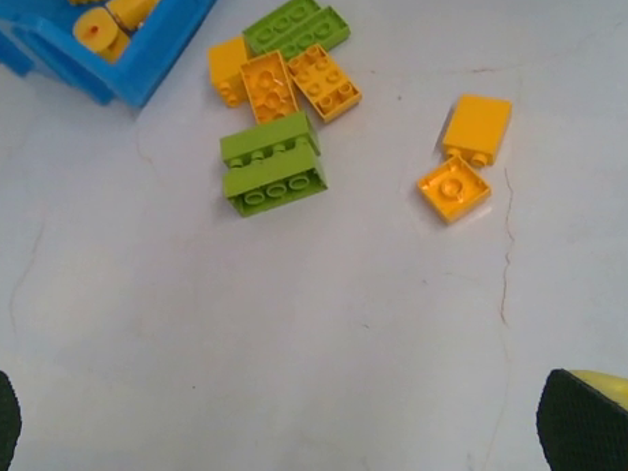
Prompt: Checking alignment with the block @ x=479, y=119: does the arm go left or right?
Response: Right.

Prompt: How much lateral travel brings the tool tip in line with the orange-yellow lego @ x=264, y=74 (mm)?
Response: 6 millimetres left.

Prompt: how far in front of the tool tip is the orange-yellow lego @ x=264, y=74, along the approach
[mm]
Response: 323 millimetres.

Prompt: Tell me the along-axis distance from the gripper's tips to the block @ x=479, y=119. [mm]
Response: 251 millimetres.

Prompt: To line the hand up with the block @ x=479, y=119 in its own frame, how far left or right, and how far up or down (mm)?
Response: 128 millimetres right, then 26 millimetres down.

